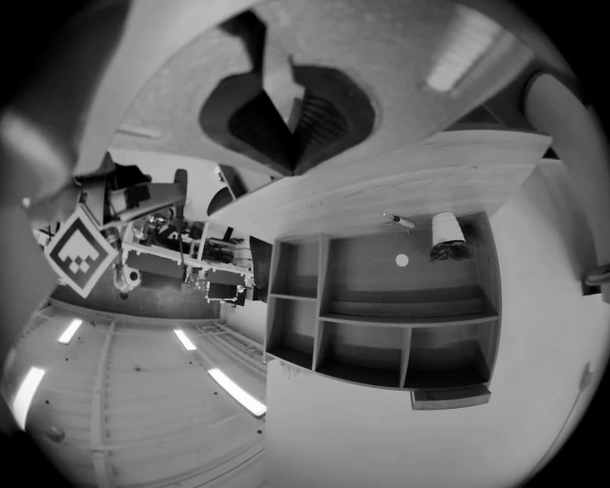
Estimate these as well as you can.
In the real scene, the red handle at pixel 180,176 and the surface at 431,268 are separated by 0.75 m, point to point.
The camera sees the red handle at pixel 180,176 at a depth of 0.17 m.
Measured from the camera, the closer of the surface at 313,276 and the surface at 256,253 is the surface at 313,276.
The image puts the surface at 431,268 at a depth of 0.43 m.
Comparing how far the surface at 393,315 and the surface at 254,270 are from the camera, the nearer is the surface at 393,315.
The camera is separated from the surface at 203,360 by 2.13 m.
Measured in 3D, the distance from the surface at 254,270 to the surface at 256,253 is 0.18 m.
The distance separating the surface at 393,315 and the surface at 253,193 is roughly 0.62 m.
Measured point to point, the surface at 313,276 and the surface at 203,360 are 3.29 m apart.
